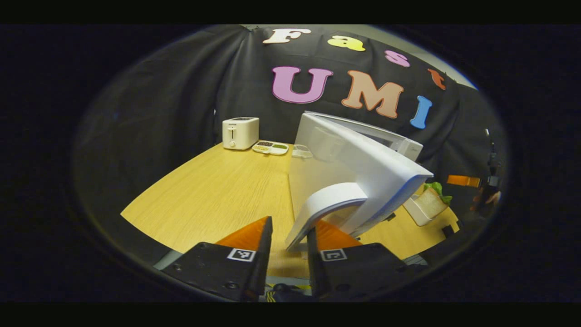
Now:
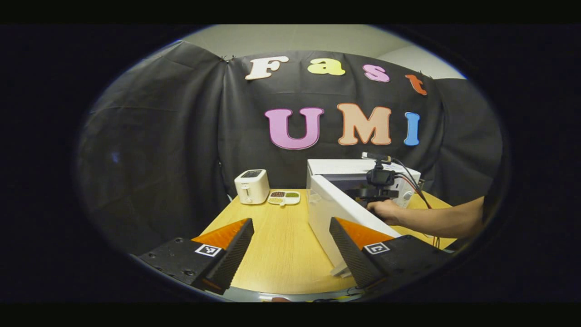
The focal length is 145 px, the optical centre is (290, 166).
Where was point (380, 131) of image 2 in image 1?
[388, 103]
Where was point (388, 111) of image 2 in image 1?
[401, 88]
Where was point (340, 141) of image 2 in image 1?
[344, 101]
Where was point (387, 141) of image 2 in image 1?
[393, 114]
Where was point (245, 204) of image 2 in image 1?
[228, 148]
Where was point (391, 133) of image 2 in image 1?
[399, 108]
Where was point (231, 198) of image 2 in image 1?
[216, 144]
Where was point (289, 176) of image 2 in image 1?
[282, 128]
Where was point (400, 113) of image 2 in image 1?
[413, 94]
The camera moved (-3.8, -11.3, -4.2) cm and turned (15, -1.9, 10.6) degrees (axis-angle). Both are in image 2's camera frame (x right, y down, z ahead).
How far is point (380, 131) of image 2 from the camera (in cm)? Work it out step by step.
Same point in image 1: (388, 103)
Lens distortion: too large to triangulate
Depth by eye ≈ 73.8 cm
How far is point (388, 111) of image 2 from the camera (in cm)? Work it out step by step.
Same point in image 1: (401, 88)
Lens distortion: too large to triangulate
Depth by eye ≈ 70.1 cm
